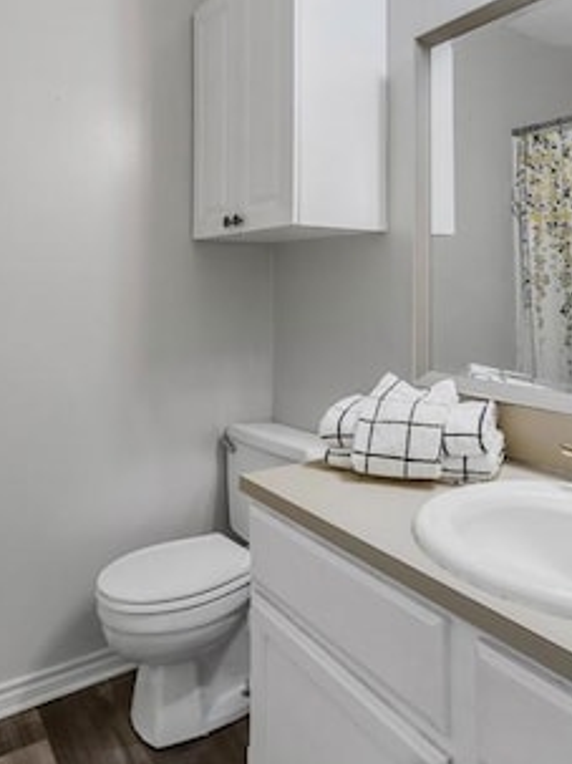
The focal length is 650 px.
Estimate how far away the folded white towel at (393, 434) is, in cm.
131.2
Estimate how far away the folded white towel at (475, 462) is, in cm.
128.6
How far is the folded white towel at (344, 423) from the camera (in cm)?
139.3
